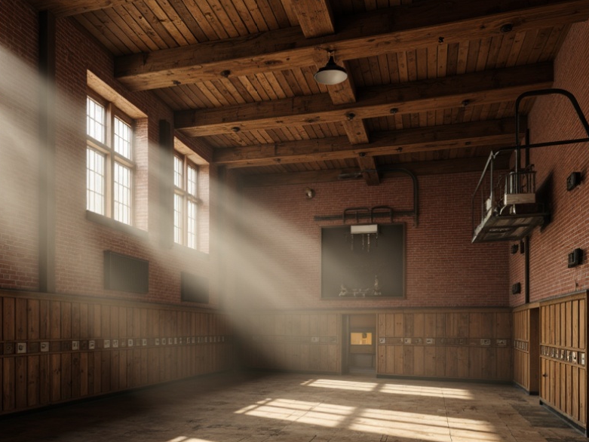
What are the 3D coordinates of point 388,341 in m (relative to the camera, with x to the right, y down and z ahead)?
(2.28, 2.98, 12.88)

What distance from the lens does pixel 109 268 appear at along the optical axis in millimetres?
8452

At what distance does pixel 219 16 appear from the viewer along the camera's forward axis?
7705mm

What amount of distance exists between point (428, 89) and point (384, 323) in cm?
592

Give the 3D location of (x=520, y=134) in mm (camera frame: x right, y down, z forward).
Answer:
(4679, -1778, 11298)

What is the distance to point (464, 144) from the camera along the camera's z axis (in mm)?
11969

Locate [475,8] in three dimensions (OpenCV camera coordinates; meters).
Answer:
(2.35, -2.77, 7.16)

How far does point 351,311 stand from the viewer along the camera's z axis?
1353 cm

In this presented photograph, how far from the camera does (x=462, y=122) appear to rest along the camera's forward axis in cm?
1171

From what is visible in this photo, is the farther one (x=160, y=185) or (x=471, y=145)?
(x=471, y=145)

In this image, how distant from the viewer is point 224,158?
13.1 m

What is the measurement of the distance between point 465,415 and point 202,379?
6.10m

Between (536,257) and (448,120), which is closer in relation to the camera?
(536,257)

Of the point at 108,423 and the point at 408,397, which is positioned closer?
the point at 108,423

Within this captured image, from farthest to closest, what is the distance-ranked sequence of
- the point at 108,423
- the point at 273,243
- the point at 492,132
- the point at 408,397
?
the point at 273,243, the point at 492,132, the point at 408,397, the point at 108,423

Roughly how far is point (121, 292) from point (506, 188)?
639 cm

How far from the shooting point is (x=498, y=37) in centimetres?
829

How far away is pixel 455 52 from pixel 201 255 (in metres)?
6.97

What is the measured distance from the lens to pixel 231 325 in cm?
1378

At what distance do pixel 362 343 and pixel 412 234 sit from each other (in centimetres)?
321

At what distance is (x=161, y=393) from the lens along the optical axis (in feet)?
30.0

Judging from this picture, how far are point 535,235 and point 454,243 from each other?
11.2 feet

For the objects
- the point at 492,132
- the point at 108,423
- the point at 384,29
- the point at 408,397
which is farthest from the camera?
the point at 492,132
